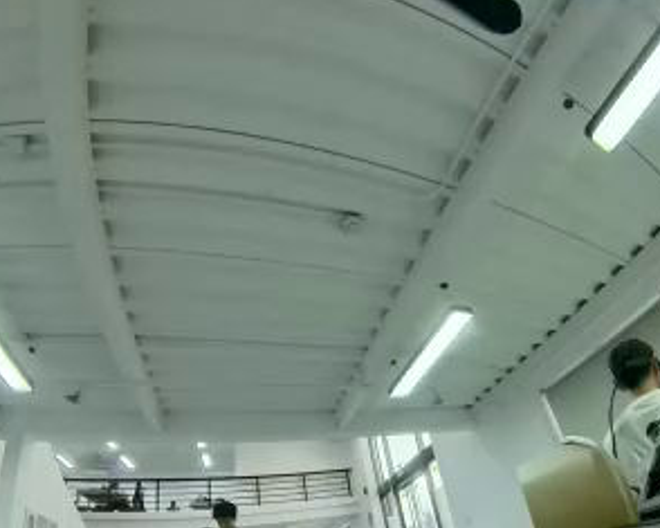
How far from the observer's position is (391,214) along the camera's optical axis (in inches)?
89.45

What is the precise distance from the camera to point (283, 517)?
3515 mm

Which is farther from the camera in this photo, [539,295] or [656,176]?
[539,295]

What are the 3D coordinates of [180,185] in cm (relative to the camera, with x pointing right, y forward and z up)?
(-92.4, 223.5, 51.3)

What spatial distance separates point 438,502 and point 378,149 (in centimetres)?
414.6

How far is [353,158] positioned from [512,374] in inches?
119.68

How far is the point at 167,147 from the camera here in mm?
2084

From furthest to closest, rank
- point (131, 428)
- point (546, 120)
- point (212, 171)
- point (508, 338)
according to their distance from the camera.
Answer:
point (131, 428) → point (508, 338) → point (212, 171) → point (546, 120)

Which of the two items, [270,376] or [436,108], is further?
[270,376]

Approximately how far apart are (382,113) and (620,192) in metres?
1.75

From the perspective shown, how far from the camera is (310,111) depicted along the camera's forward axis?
193.3cm

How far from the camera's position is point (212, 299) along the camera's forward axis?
2.81 meters

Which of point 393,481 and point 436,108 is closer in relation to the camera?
point 436,108

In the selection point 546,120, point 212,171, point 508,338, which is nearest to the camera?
point 546,120

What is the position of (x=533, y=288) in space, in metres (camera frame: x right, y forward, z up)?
(1.672, 2.543, -0.119)

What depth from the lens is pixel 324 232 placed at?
239.4 centimetres

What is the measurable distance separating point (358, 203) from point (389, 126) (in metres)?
0.51

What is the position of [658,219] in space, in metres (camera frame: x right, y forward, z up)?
(2.538, 2.043, 0.600)

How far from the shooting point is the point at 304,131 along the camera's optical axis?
2004 millimetres

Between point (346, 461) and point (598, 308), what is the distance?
355.6 centimetres

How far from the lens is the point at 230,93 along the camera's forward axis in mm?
1900

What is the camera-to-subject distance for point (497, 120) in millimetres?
1825

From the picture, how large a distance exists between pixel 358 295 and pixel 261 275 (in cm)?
74.5
